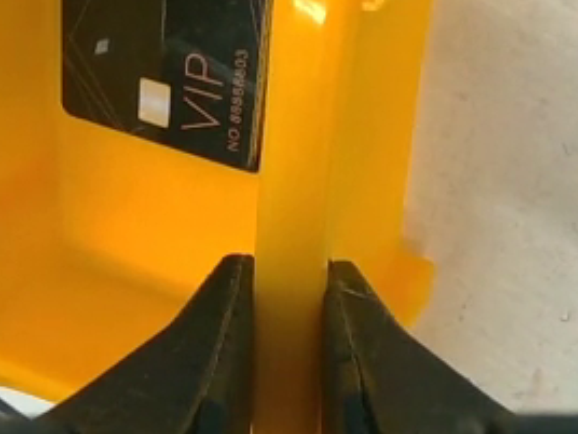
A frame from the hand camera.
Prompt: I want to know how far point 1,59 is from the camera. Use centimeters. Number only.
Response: 20.2

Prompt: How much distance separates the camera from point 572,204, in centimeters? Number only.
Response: 18.1

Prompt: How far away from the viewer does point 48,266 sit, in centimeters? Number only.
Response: 23.4

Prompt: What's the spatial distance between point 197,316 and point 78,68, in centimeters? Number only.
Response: 11.5

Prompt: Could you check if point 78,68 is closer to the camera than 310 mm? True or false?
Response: True.

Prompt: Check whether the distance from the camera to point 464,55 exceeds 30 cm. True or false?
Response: False.

